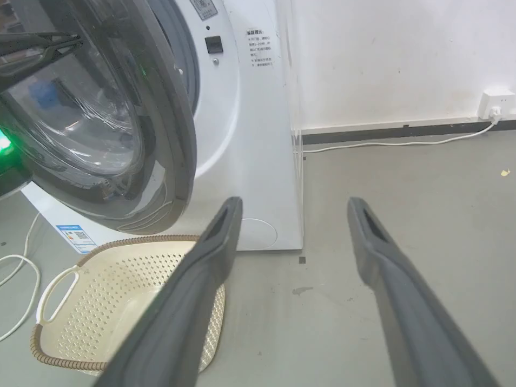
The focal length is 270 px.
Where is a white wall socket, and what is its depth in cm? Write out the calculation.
Position in the image: (496, 98)
Opposite edges: (480, 103), (514, 103)
Size in pixels = 514 - 480 = 34 px
Real size ~ 11.3 cm
Distance = focal length * real size / size in pixels = 270 * 11.3 / 34 = 89.7 cm
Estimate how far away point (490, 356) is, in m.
0.453
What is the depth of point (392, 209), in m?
0.754
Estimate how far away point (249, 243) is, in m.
0.639
